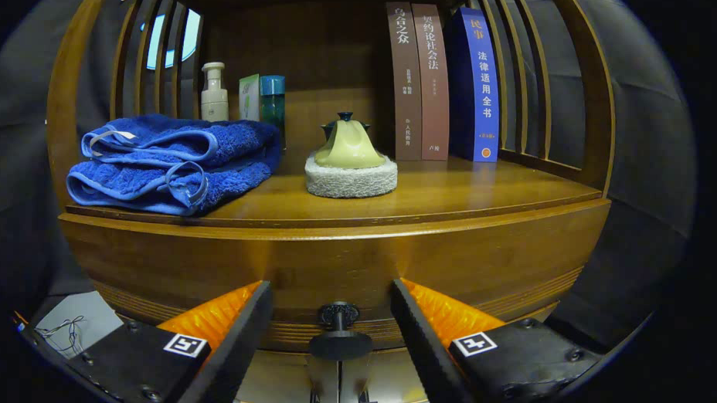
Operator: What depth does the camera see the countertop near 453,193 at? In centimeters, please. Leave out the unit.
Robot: 18.6
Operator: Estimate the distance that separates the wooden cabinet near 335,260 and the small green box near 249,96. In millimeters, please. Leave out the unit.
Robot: 333
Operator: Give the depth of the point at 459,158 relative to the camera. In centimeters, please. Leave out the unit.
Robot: 33.5
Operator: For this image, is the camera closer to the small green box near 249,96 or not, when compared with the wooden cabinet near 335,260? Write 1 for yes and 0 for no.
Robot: 0
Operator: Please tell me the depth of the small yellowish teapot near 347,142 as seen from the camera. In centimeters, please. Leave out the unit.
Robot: 18.5
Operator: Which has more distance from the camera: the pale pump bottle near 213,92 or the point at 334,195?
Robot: pale pump bottle near 213,92
